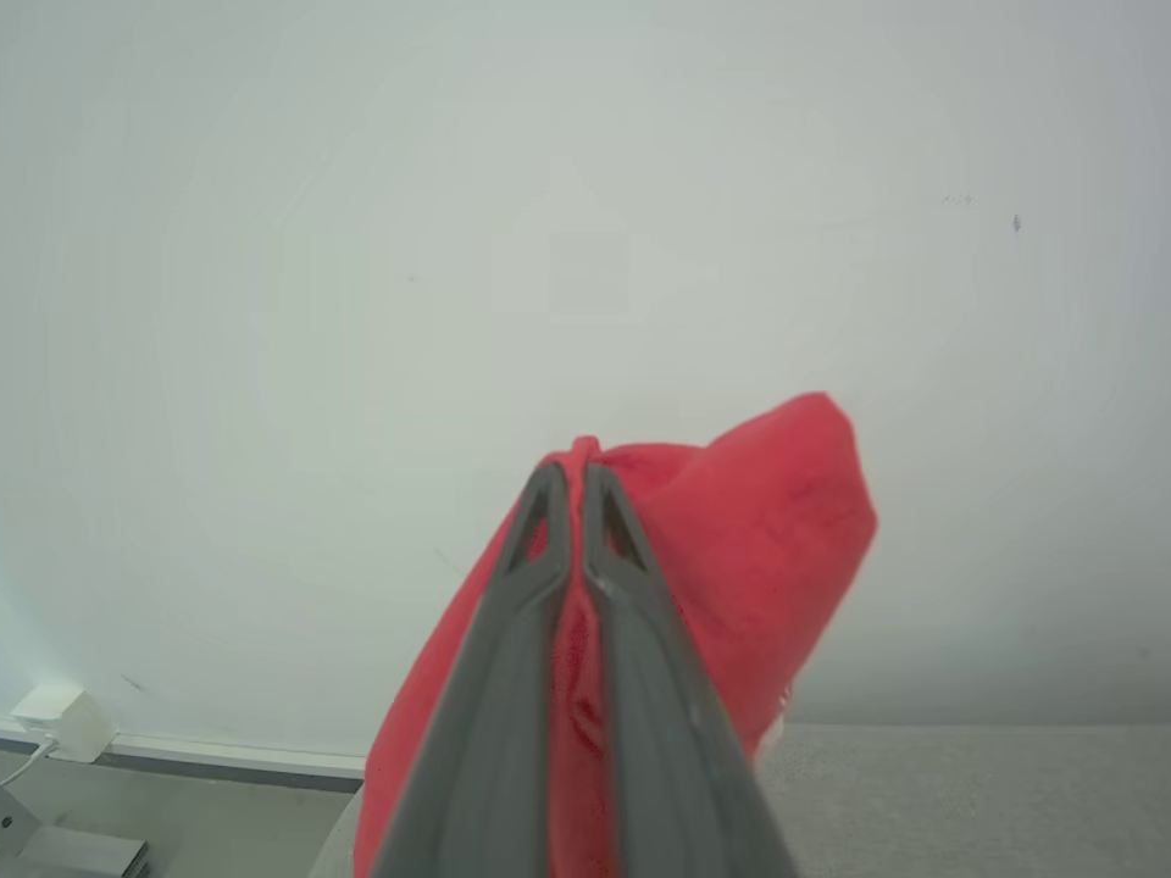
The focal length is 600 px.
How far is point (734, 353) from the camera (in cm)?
37.1
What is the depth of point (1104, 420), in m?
0.344
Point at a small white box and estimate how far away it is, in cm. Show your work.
Position in the image: (59, 711)
Edge pixels: (36, 689), (96, 756)
Apparent size = √((96 − 36)² + (756 − 689)²) = 90 px
Real size ≈ 11.0 cm
Depth = focal length × real size / apparent size = 600 × 11.0 / 90 = 73.3 cm
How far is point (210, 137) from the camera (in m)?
0.375
